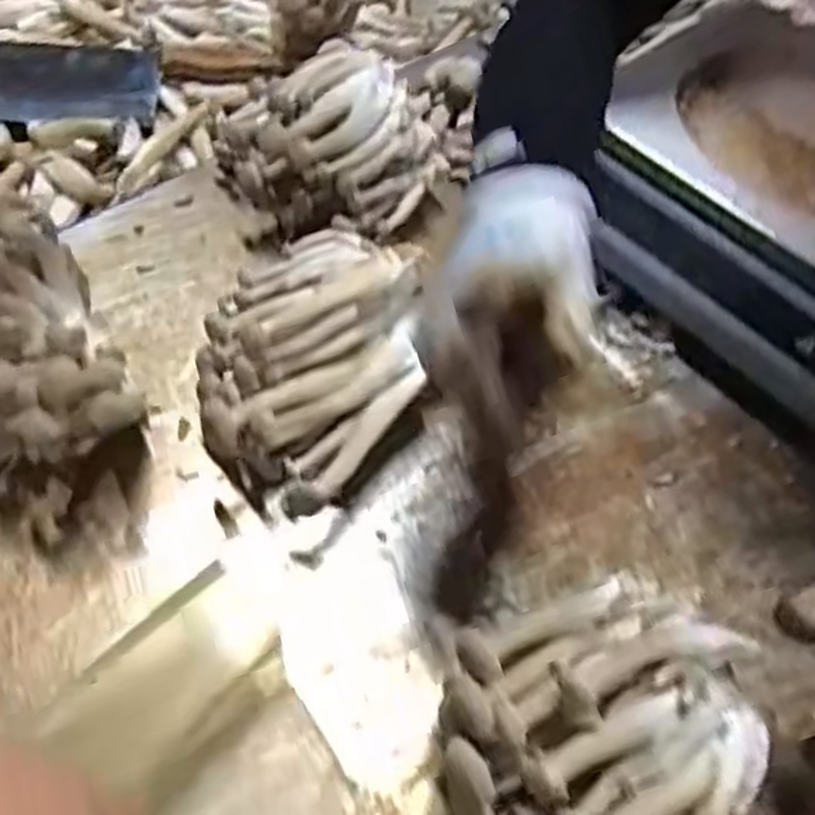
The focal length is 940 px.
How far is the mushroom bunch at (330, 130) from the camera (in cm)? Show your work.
Opposite edges: (240, 214), (421, 107)
Physical span ≈ 16.1 cm
Span in pixels = √((421 − 240)² + (214 − 107)²) = 210 px
Depth = focal length × physical span / span in pixels = 940 × 16.1 / 210 = 72.1 cm
